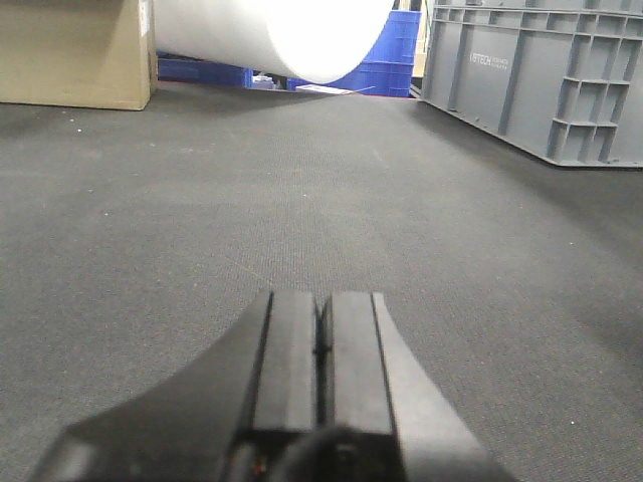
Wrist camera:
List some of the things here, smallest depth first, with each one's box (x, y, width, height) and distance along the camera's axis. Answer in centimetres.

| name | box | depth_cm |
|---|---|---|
| gray plastic crate | [422, 0, 221, 168] | 74.0 |
| cardboard box | [0, 0, 157, 110] | 88.6 |
| white cylinder | [155, 0, 238, 83] | 108.5 |
| blue plastic crate | [158, 57, 95, 30] | 125.5 |
| blue plastic crate | [365, 10, 57, 53] | 151.5 |
| blue plastic crate | [287, 61, 126, 36] | 152.6 |

